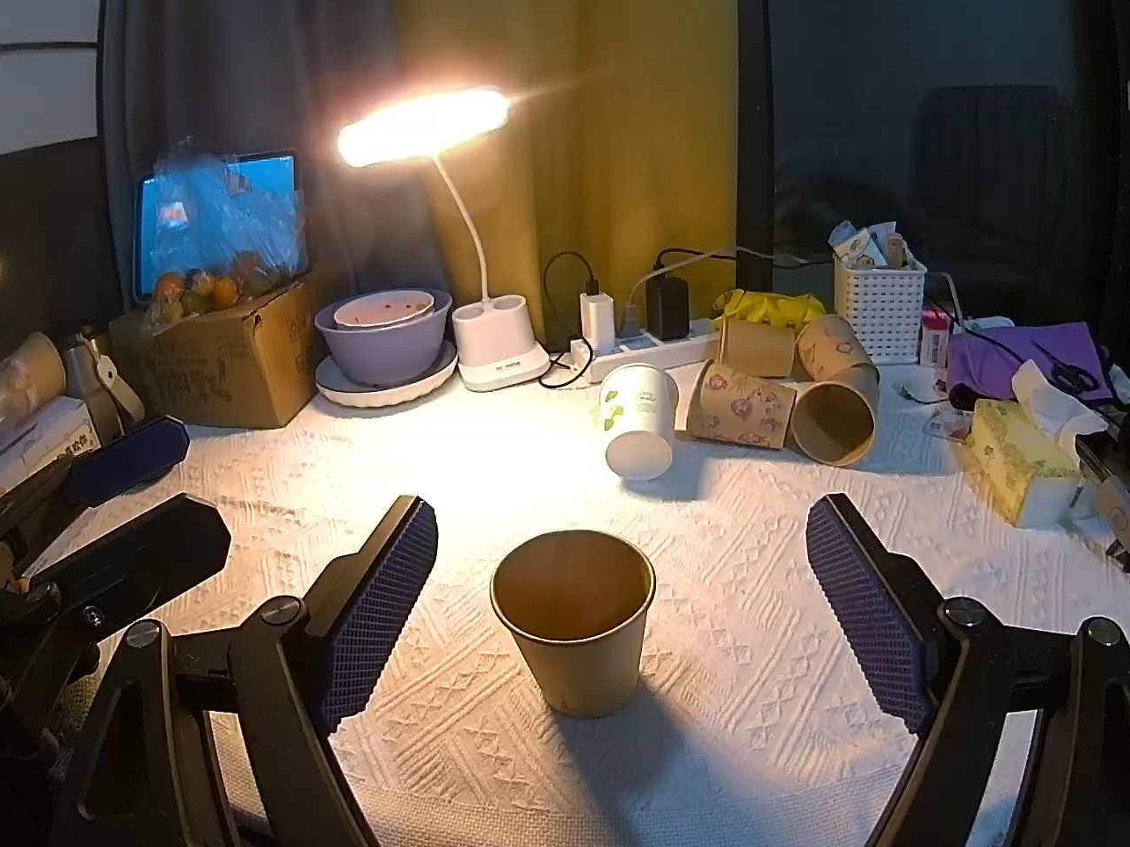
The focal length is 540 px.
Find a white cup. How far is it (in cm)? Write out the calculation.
Pixel: (636, 396)
Opposite edges: (631, 479), (642, 364)
Size in the image = sqrt((642 - 631)^2 + (479 - 364)^2) = 116 px
True size: about 9.8 cm
Distance = focal length * true size / size in the image = 540 * 9.8 / 116 = 45.6 cm
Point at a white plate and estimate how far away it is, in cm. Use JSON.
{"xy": [332, 384], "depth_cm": 55.3}
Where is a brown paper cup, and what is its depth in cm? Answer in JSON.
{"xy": [572, 595], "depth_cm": 25.5}
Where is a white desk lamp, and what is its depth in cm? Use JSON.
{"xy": [499, 352], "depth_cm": 62.4}
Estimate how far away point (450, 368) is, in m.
0.588
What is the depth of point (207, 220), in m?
0.499
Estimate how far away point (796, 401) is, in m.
0.424
